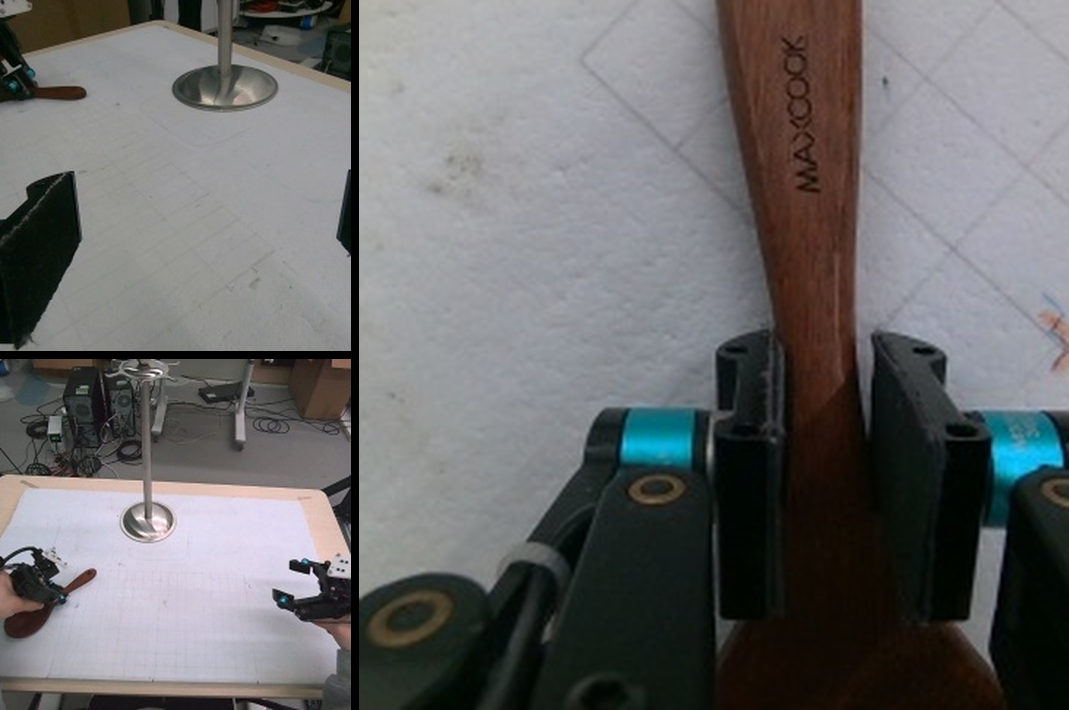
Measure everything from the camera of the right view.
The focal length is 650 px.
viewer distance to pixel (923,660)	8.6 centimetres.
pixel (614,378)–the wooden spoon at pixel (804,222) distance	4.5 centimetres.
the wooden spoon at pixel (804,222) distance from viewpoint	8.8 centimetres.
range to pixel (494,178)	11.8 centimetres.
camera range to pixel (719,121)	11.6 centimetres.
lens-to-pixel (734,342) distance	9.2 centimetres.
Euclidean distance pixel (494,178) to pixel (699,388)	5.2 centimetres.
